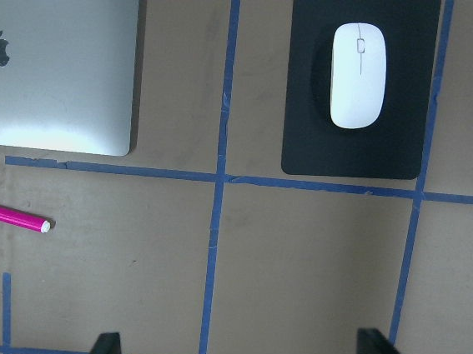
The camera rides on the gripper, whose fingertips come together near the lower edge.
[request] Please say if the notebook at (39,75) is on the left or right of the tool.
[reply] left
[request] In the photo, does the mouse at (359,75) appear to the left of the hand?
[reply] no
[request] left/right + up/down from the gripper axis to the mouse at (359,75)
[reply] right 0.150 m; up 0.163 m
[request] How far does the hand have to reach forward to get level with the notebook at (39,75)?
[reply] 0.291 m
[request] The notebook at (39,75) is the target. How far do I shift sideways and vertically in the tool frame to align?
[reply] left 0.200 m; up 0.166 m
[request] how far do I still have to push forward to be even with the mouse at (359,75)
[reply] 0.278 m
